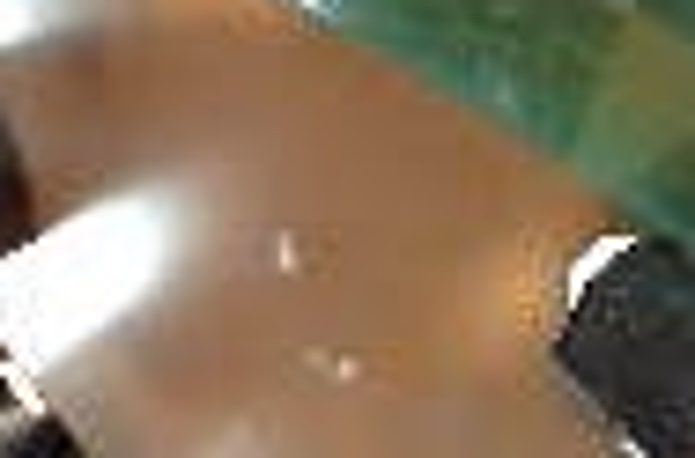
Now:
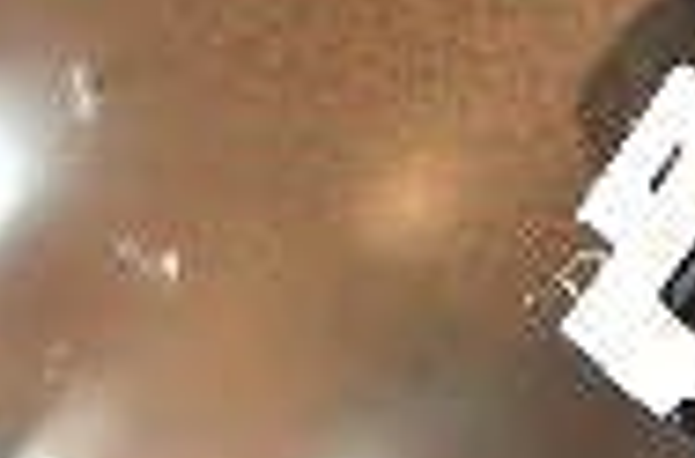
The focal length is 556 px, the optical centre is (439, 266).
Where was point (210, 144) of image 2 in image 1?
[373, 321]
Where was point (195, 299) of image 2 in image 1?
[357, 415]
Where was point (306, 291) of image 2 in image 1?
[440, 418]
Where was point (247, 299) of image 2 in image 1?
[396, 419]
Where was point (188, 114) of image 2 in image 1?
[357, 301]
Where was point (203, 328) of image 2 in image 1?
[361, 435]
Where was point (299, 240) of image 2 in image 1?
[435, 386]
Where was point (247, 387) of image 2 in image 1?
out of view
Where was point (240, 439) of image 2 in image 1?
out of view
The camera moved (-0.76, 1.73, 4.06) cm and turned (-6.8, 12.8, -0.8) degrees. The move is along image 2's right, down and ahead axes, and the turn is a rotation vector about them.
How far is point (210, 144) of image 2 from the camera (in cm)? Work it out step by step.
In image 1: (373, 321)
Lens distortion: too large to triangulate
Depth ≈ 8.6 cm
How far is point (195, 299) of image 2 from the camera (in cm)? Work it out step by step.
In image 1: (357, 415)
Lens distortion: too large to triangulate
Depth ≈ 11.2 cm
